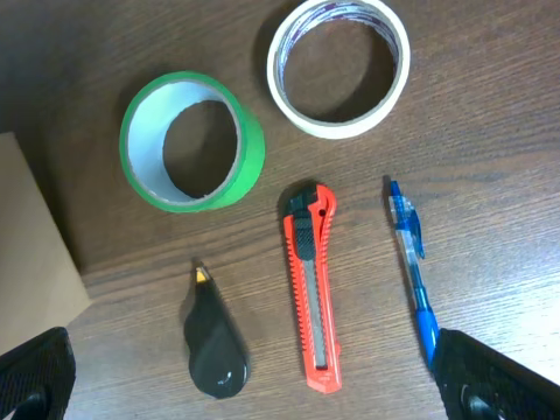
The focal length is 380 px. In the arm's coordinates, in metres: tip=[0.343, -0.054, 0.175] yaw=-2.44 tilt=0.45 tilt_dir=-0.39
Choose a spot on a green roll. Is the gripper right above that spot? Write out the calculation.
Green roll: pixel (179, 89)
Going straight down, the gripper lands at: (313, 252)
Error right in the picture ~ -0.088 m
Error up in the picture ~ 0.111 m
Picture right, in the arm's axes = (cos(yaw), sin(yaw)) = (cos(-2.44), sin(-2.44)) = (-0.764, -0.645)
Picture up, in the arm's axes = (-sin(yaw), cos(yaw)) = (0.645, -0.764)
Move = error right * picture right + error up * picture up = -0.088 * (-0.764, -0.645) + 0.111 * (0.645, -0.764) = (0.139, -0.028) m
New position = tip + move = (0.343, -0.054) + (0.139, -0.028) = (0.482, -0.082) m
Distance to move = sqrt(0.139**2 + (-0.028)**2) = 0.142 m
Lined up (within 0.02 m)? 0.142 >= 0.02, so no
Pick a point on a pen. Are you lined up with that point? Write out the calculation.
Pen: pixel (401, 208)
Going straight down, the gripper lands at: (313, 252)
Error right in the picture ~ 0.058 m
Error up in the picture ~ 0.031 m
Picture right, in the arm's axes = (cos(yaw), sin(yaw)) = (cos(-2.44), sin(-2.44)) = (-0.764, -0.645)
Picture up, in the arm's axes = (-sin(yaw), cos(yaw)) = (0.645, -0.764)
Move = error right * picture right + error up * picture up = 0.058 * (-0.764, -0.645) + 0.031 * (0.645, -0.764) = (-0.024, -0.061) m
New position = tip + move = (0.343, -0.054) + (-0.024, -0.061) = (0.319, -0.115) m
Distance to move = sqrt((-0.024)**2 + (-0.061)**2) = 0.066 m
Lined up (within 0.02 m)? 0.066 >= 0.02, so no
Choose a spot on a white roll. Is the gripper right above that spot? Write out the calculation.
White roll: pixel (380, 16)
Going straight down, the gripper lands at: (313, 252)
Error right in the picture ~ 0.043 m
Error up in the picture ~ 0.153 m
Picture right, in the arm's axes = (cos(yaw), sin(yaw)) = (cos(-2.44), sin(-2.44)) = (-0.764, -0.645)
Picture up, in the arm's axes = (-sin(yaw), cos(yaw)) = (0.645, -0.764)
Move = error right * picture right + error up * picture up = 0.043 * (-0.764, -0.645) + 0.153 * (0.645, -0.764) = (0.066, -0.145) m
New position = tip + move = (0.343, -0.054) + (0.066, -0.145) = (0.409, -0.199) m
Distance to move = sqrt(0.066**2 + (-0.145)**2) = 0.159 m
Lined up (within 0.02 m)? 0.159 >= 0.02, so no
